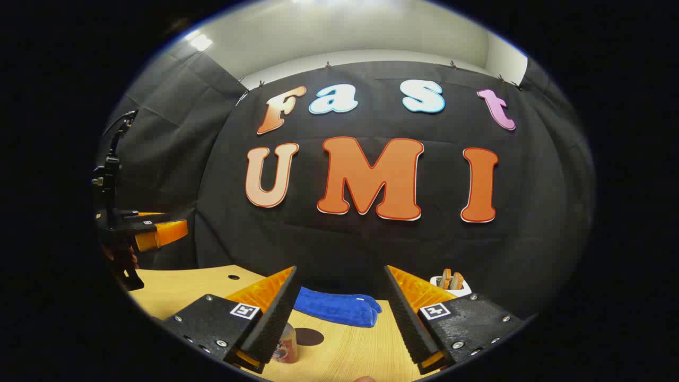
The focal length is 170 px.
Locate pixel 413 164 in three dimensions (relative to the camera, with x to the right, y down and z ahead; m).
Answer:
(0.222, -0.109, 0.486)

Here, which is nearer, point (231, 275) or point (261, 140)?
point (231, 275)

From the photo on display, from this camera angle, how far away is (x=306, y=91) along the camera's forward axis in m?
0.728

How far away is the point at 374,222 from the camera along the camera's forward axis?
499 millimetres

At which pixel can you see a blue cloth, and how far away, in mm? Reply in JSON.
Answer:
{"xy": [337, 309], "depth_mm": 394}

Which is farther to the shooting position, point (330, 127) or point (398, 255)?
point (330, 127)

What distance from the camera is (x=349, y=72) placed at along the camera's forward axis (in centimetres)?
71.0

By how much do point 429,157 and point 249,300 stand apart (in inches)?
22.29

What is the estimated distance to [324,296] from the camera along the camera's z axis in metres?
0.461

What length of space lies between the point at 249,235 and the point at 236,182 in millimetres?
282

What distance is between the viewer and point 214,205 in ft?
2.133

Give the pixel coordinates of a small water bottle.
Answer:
[286, 345]

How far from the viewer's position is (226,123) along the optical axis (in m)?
0.777

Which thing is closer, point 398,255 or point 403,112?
point 398,255

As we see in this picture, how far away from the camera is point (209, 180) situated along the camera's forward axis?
0.675 m

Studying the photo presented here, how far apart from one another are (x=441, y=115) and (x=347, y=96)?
416 millimetres

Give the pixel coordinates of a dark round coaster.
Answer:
(309, 336)

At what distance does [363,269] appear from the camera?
49.7 centimetres

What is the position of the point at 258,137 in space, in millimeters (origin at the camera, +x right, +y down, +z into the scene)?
(-403, -317, 701)

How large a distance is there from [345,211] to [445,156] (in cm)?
38.4
